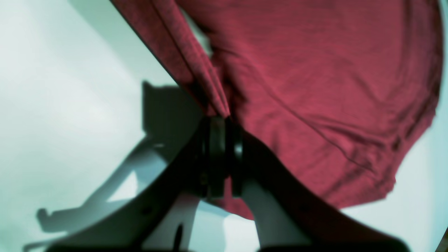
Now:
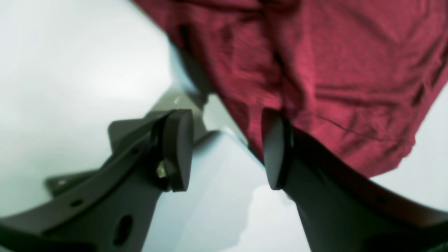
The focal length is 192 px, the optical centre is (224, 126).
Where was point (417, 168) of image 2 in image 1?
[399, 188]
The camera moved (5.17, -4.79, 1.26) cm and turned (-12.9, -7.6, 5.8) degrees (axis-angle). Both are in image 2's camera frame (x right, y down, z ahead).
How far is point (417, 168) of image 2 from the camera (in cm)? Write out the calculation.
In image 1: (399, 188)
Lens distortion: small
With the camera's turn undone = (399, 188) rotated by (12.9, 7.6, -5.8) degrees = (448, 127)
Shift in y = 127 - 168 = -41 px
Pixels from centre = 127 - 126 = 1 px
Depth = (focal length * move down - pixels from centre * move ahead) / shift = (192 * (-4.79) - 1 * 1.26) / (-41) = (-919.68 - 1.26) / (-41) = -920.94 / (-41) = 22.5 cm
